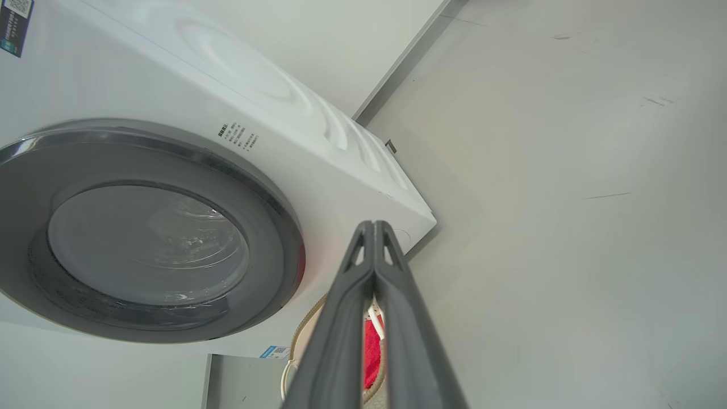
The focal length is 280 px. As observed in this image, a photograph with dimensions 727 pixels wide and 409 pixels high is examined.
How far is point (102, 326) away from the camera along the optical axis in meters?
0.46

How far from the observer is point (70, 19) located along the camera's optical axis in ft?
0.79

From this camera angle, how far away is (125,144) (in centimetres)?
30.3

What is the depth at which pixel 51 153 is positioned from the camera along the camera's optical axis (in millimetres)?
293

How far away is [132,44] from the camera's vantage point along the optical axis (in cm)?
26.8

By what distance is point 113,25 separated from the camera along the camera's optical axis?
261mm

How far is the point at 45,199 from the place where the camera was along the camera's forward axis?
1.098 feet

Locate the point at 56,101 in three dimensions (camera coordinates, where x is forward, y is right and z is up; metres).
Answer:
(0.280, -0.322, 0.128)

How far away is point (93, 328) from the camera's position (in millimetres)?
449

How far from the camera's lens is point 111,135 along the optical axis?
0.30 meters
